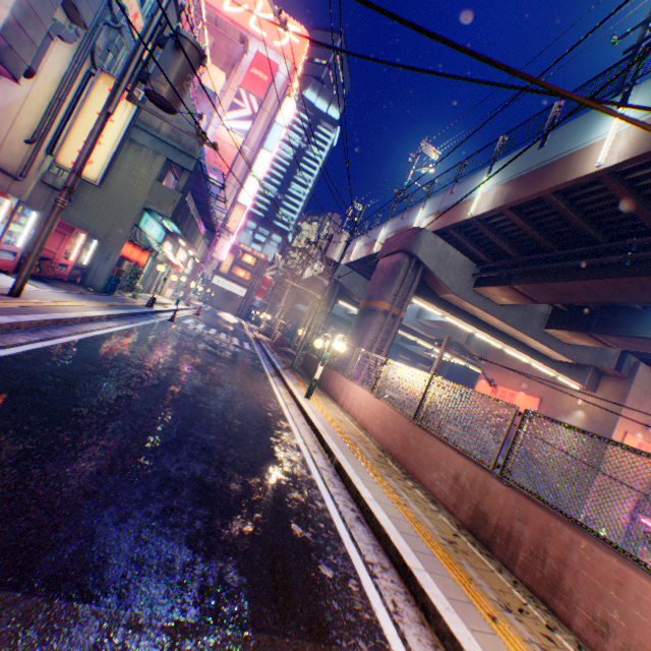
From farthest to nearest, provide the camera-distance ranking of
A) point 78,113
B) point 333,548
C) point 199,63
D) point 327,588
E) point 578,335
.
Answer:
1. point 578,335
2. point 78,113
3. point 199,63
4. point 333,548
5. point 327,588

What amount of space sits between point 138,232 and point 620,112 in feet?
56.9

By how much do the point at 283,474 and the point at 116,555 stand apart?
2791 millimetres

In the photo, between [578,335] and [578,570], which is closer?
[578,570]

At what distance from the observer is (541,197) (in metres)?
10.9

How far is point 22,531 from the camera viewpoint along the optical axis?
2322mm

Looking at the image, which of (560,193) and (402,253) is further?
(402,253)

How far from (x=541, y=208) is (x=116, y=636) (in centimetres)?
1485

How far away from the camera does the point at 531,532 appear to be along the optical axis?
4.52 meters

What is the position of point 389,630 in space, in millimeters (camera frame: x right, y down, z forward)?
(569, 2726, 2912)

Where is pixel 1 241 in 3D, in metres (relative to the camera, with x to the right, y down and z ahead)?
(-8.57, -2.22, 8.61)

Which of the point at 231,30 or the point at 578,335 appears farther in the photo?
the point at 231,30

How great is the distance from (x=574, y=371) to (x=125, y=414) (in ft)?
84.4

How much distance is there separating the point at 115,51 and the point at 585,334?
2322 centimetres

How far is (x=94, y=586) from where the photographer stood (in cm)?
217

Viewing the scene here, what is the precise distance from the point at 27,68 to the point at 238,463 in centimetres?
1037

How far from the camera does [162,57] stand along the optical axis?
7605mm

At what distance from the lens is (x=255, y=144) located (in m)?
35.9

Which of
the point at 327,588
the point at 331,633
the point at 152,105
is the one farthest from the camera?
the point at 152,105

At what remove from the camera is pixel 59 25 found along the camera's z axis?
838 cm

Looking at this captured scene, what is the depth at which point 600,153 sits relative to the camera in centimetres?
895

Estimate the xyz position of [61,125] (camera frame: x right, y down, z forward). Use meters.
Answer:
(-8.23, -6.23, 10.15)

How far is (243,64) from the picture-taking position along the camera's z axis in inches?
1369
